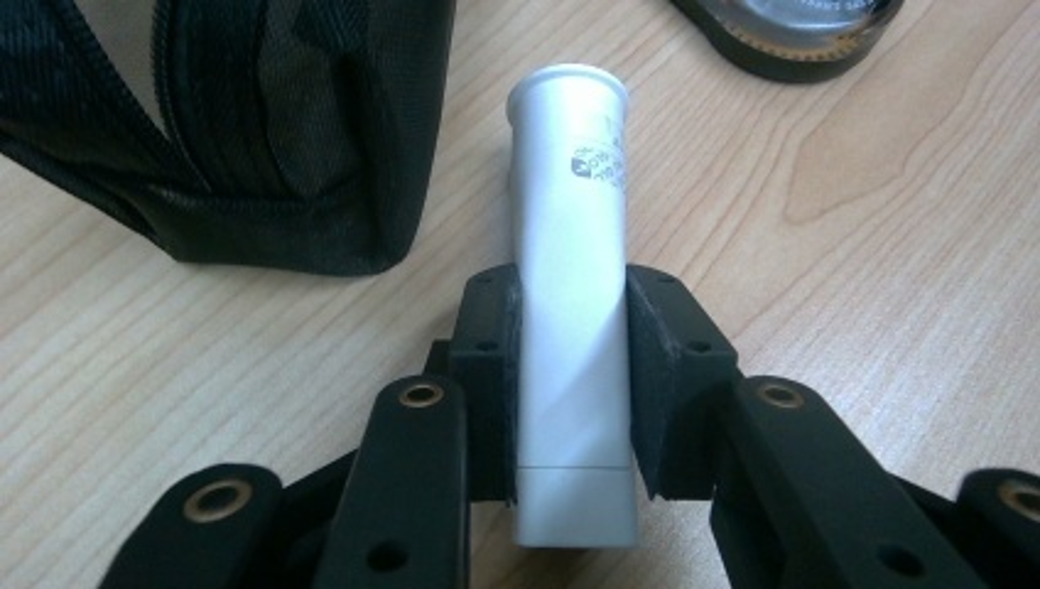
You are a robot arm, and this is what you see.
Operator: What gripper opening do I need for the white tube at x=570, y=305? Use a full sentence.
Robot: The width across the white tube at x=570, y=305 works out to 17 mm.
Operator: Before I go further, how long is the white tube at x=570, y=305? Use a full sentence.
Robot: The maximum extent of the white tube at x=570, y=305 is roughly 79 mm.
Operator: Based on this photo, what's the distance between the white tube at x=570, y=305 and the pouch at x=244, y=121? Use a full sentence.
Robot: The distance separating the white tube at x=570, y=305 and the pouch at x=244, y=121 is roughly 55 mm.
